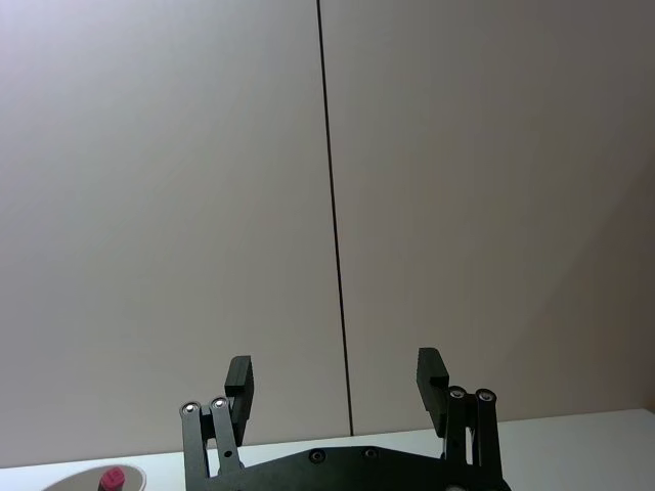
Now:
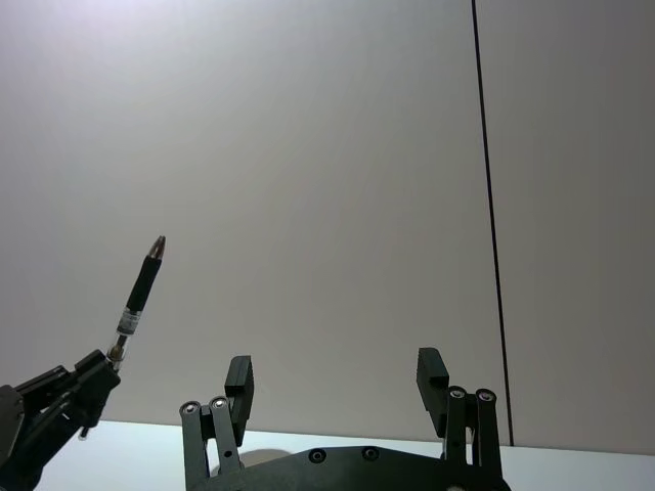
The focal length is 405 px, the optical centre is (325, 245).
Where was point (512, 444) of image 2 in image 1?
[351, 436]
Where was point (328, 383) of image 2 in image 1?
[175, 396]
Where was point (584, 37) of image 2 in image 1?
[408, 83]
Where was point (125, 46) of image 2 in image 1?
out of view
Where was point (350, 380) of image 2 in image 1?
[200, 390]
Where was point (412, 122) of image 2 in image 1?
[267, 136]
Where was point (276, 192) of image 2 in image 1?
[123, 195]
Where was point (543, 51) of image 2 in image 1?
[378, 89]
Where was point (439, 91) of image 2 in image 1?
[292, 111]
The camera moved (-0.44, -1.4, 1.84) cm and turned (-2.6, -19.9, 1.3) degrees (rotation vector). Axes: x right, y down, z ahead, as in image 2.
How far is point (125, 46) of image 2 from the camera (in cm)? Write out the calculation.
Same point in image 1: out of view, so can't triangulate
Estimated depth ≈ 60.4 cm
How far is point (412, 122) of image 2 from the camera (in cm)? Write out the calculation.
Same point in image 1: (267, 136)
Lens distortion: small
Without the rotation = (267, 136) rotated by (2.6, 19.9, -1.3) degrees = (407, 114)
Parallax in y = 114 − 122 = -8 px, too small to triangulate
Estimated depth ≈ 49.1 cm
